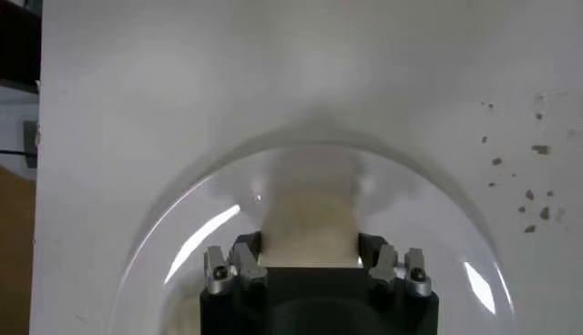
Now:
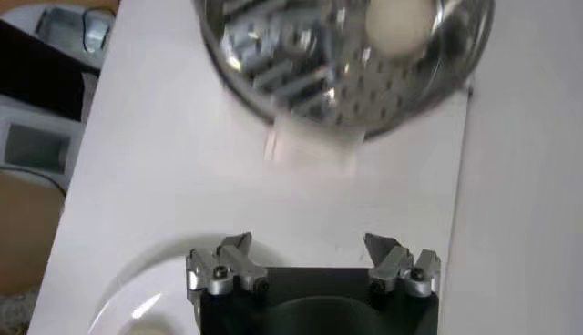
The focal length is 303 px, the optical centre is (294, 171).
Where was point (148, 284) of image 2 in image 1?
[191, 223]
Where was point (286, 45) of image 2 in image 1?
out of view
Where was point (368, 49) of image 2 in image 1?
out of view
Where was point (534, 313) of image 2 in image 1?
out of view
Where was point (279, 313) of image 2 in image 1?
on the gripper
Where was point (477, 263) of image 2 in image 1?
out of view
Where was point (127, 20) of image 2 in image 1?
out of view
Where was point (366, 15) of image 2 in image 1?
out of view
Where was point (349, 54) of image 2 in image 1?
out of view
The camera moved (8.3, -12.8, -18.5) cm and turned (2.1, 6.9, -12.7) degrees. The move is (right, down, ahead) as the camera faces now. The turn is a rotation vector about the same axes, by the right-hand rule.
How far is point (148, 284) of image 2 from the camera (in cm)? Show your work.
Same point in image 1: (191, 223)
Lens distortion: small
Corrected for the turn = (191, 223) rotated by (-2.1, -6.9, 12.7) degrees = (137, 208)
Disparity in y = 208 − 284 = -76 px
Pixels from centre = 208 − 171 = 37 px
Depth = (focal length × move down − pixels from centre × move ahead) / disparity = (303 × (-12.8) − 37 × (-18.5)) / (-76) = (-3878.4 − (-684.5)) / (-76) = -3193.9 / (-76) = 42.0 cm
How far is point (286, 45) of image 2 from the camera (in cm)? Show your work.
Same point in image 1: out of view, so can't triangulate
Depth by eye ≈ 33.2 cm
